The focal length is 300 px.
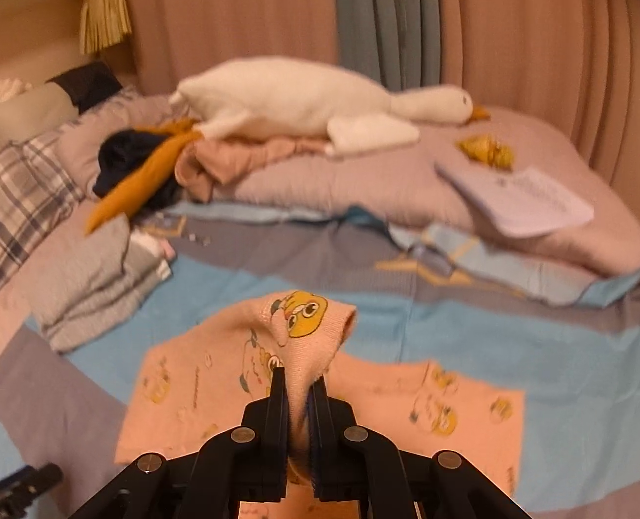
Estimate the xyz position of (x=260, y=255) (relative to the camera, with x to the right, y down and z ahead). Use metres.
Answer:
(-0.088, -0.007, 0.447)

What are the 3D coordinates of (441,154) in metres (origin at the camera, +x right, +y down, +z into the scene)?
(0.257, -0.229, 0.587)

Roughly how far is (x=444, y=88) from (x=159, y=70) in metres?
1.273

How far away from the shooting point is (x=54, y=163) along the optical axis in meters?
0.650

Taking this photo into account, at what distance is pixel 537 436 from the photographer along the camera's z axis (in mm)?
219

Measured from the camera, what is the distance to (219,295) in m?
0.389

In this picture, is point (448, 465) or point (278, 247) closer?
point (448, 465)

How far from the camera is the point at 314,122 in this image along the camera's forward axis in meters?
0.611

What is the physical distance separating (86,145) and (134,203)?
0.438 metres

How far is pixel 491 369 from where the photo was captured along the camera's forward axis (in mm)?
288

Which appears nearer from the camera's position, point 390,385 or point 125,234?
point 390,385

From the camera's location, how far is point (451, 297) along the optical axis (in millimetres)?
369

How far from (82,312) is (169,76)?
1.338 metres

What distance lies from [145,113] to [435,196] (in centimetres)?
94.0

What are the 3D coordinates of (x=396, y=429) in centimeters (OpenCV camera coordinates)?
(7.5, 15.7, 24.8)

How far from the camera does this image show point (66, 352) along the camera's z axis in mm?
318

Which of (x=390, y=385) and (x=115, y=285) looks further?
(x=115, y=285)

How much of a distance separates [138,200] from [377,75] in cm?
96.4

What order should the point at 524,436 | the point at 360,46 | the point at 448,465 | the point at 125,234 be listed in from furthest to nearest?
1. the point at 360,46
2. the point at 125,234
3. the point at 524,436
4. the point at 448,465

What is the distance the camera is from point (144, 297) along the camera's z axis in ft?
1.289

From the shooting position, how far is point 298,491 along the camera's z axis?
0.206 metres

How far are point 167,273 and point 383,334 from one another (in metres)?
0.325

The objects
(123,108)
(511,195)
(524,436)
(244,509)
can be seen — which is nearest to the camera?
(244,509)
